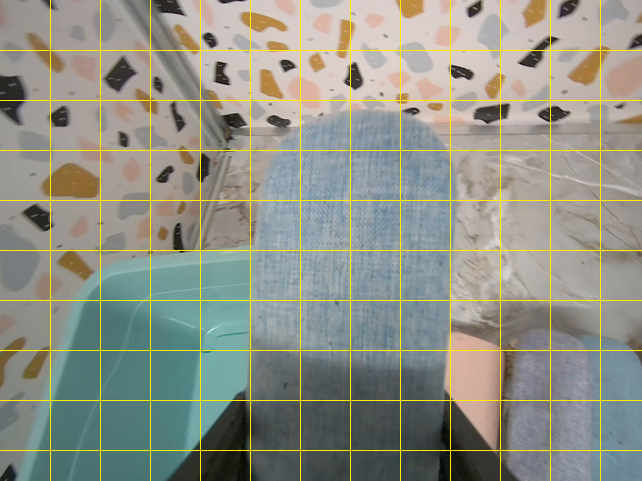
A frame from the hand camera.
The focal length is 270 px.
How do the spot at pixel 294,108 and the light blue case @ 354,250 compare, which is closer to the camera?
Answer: The light blue case @ 354,250
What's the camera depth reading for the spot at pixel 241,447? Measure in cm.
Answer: Around 8.2cm
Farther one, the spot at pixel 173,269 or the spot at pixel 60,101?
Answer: The spot at pixel 60,101
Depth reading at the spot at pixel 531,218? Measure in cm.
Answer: Around 38.0cm
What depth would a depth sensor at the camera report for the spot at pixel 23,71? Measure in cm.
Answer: Around 29.8cm
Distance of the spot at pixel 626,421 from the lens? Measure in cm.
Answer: Around 22.3cm
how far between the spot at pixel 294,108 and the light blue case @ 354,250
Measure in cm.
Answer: Around 50.7cm
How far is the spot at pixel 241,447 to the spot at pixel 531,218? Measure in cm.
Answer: Around 45.6cm
